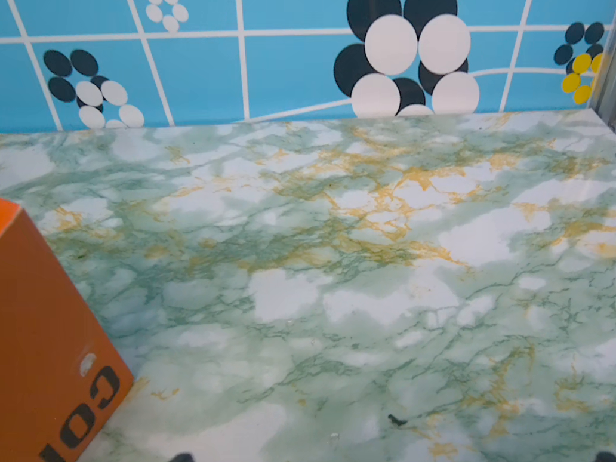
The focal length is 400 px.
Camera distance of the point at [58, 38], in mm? approx. 460 mm
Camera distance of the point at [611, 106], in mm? approx. 391 mm
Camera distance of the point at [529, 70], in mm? approx. 409 mm
